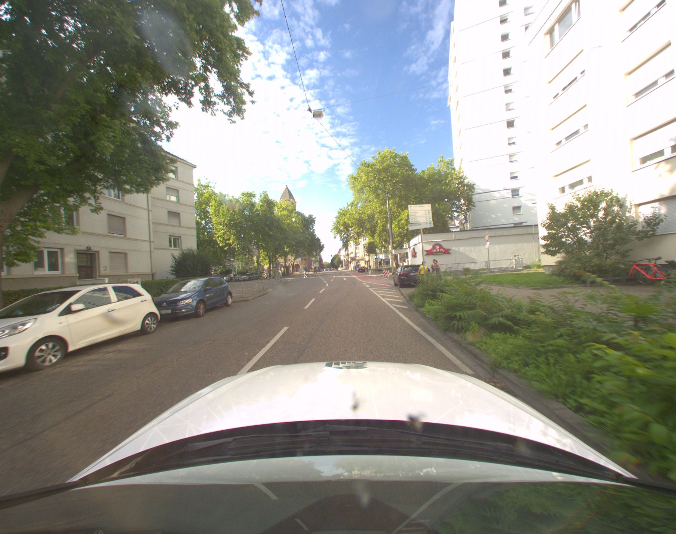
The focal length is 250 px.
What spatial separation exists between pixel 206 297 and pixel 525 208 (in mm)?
46239

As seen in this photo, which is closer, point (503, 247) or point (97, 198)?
point (97, 198)

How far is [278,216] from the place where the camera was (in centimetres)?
6056

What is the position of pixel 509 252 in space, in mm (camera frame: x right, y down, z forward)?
(17257, -1363, 26095)

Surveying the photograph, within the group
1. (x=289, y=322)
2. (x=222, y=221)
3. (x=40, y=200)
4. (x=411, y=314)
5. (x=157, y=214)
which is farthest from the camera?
(x=222, y=221)

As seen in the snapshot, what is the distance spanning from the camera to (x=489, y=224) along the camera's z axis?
41355 mm

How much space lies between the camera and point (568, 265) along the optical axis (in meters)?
10.7

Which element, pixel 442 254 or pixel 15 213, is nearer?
pixel 15 213

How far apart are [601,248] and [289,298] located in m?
14.4

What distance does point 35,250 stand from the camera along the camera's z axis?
30.1ft

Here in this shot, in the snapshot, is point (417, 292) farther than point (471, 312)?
Yes

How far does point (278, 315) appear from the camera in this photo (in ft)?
27.1

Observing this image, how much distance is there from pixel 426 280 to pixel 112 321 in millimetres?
8702

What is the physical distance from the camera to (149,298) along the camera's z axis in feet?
23.3

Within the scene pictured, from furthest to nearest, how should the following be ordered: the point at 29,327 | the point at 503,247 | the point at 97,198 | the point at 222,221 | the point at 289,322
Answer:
the point at 222,221 → the point at 503,247 → the point at 97,198 → the point at 289,322 → the point at 29,327

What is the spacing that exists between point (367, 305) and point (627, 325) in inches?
301

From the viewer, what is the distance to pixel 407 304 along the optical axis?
9.63 m

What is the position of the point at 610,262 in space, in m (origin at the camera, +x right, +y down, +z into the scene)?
(11.01, -0.11, 10.41)

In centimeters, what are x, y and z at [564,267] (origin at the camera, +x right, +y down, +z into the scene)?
(963, 10, 1097)

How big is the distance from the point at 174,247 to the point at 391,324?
34429 mm

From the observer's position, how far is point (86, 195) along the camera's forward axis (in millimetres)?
9266

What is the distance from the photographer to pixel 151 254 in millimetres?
24393

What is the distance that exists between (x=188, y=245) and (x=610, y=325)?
39.0 metres
